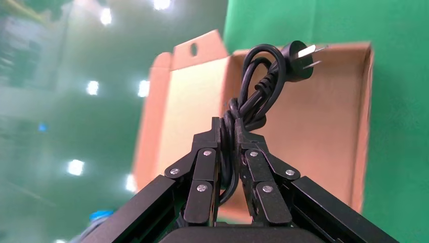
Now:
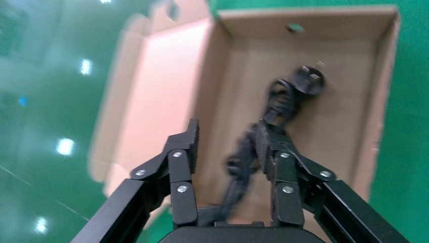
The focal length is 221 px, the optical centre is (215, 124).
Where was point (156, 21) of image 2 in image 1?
[179, 58]
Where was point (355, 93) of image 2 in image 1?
[349, 108]
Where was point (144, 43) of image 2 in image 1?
[171, 76]
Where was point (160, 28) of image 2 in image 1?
[184, 63]
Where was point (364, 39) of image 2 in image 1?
[351, 65]
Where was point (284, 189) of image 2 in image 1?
on the gripper
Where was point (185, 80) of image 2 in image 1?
[210, 106]
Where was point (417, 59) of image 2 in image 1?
[393, 79]
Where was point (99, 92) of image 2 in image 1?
[135, 120]
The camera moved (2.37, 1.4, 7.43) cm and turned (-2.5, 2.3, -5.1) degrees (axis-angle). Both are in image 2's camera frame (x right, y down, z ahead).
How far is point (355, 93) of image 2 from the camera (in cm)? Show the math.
Match in image 1: (349, 108)
Lens distortion: small
Corrected for the turn = (349, 108) rotated by (2.5, -2.3, 5.1) degrees = (339, 110)
Shift in y = 110 − 93 = 17 px
Pixels from centre = 110 − 124 = -14 px
Depth = (focal length × move down − pixels from centre × move ahead) ÷ shift = (221 × 1.4 − (-14) × 7.43) ÷ 17 = (309.4 − (-104.02)) ÷ 17 = 413.42 ÷ 17 = 24.3 cm
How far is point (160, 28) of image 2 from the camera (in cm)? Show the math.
Match in image 1: (184, 63)
Lens distortion: small
Corrected for the turn = (184, 63) rotated by (2.5, -2.3, 5.1) degrees = (181, 49)
Shift in x = 181 − 160 = 21 px
Pixels from centre = 181 − 215 = -34 px
Depth = (focal length × move right − pixels from centre × move ahead) ÷ shift = (221 × 2.37 − (-34) × 7.43) ÷ 21 = (523.77 − (-252.62)) ÷ 21 = 776.39 ÷ 21 = 37.0 cm
